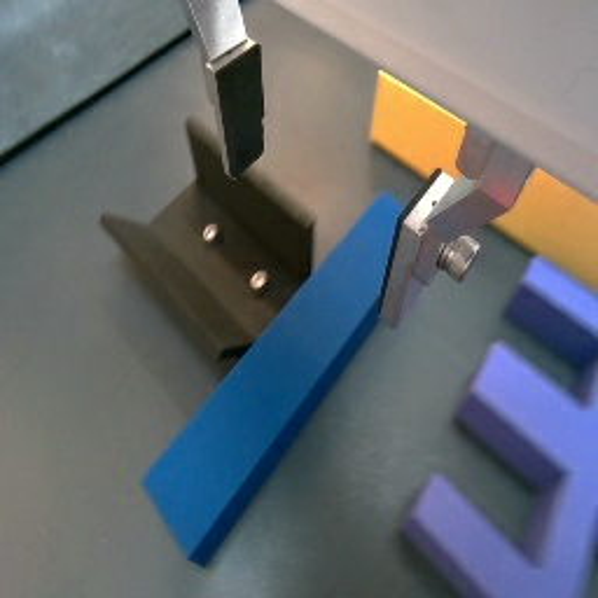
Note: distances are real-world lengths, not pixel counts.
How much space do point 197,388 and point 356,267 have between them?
11.5 cm

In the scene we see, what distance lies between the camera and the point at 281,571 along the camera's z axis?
0.189 meters

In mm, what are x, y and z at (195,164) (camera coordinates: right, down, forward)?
(-76, -79, 286)

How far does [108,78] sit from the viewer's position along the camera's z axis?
0.362 meters

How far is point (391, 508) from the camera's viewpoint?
0.201 m

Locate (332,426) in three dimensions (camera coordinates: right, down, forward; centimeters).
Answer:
(2.5, 5.8, 22.1)

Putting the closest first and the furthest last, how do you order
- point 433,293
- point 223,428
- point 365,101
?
point 223,428, point 433,293, point 365,101

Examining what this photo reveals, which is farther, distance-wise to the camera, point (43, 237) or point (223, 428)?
point (43, 237)

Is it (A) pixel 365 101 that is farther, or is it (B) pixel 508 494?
(A) pixel 365 101

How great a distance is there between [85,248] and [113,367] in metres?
0.087

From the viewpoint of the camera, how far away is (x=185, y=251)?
10.60 inches

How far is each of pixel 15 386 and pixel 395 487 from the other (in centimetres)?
24.2

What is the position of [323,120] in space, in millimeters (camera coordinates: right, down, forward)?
(29, -126, 343)

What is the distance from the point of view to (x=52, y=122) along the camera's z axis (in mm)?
341

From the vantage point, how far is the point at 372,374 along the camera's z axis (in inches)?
9.22

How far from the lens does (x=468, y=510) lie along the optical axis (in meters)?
0.172

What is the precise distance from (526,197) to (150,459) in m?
0.280

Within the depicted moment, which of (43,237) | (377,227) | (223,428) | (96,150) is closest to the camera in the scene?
(223,428)

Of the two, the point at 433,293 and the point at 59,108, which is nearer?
the point at 433,293

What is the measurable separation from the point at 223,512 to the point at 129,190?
22.4 cm

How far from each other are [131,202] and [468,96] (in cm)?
29.0

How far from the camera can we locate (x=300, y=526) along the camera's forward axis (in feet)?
0.648

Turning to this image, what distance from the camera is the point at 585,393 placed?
0.207m
